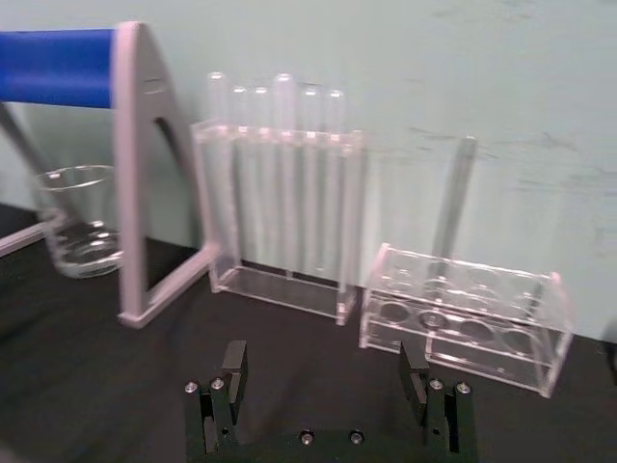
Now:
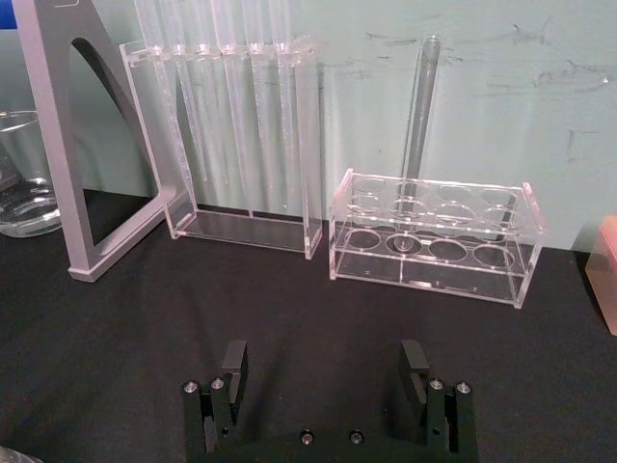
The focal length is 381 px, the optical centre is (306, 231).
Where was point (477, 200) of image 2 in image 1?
[506, 285]
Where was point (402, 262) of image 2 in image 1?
[431, 339]
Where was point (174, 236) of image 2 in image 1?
[215, 290]
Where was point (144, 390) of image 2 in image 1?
[182, 441]
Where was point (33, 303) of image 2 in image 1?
[86, 343]
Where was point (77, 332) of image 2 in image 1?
[124, 376]
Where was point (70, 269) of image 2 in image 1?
[122, 315]
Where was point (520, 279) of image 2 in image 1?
[547, 368]
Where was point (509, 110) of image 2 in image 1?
[539, 205]
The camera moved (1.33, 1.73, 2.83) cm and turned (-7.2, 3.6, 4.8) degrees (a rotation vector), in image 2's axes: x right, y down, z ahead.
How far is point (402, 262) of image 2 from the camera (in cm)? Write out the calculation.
In image 1: (431, 339)
Lens distortion: small
With the camera's turn undone = (431, 339) rotated by (7.2, -3.6, -4.8) degrees = (408, 278)
Shift in y = 278 - 262 = 16 px
Pixels from centre = 278 - 231 = 47 px
Depth = (focal length * move down - pixels from centre * move ahead) / shift = (381 * 1.73 - 47 * 2.83) / 16 = (659.13 - 133.01) / 16 = 526.12 / 16 = 32.9 cm
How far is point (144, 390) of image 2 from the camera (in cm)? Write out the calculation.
In image 1: (182, 441)
Lens distortion: small
With the camera's turn undone = (182, 441) rotated by (7.2, -3.6, -4.8) degrees = (179, 396)
Shift in x = 179 - 144 = 35 px
Pixels from centre = 179 - 306 = -127 px
Depth = (focal length * move right - pixels from centre * move ahead) / shift = (381 * 1.33 - (-127) * 2.83) / 35 = (506.73 - (-359.41)) / 35 = 866.14 / 35 = 24.7 cm
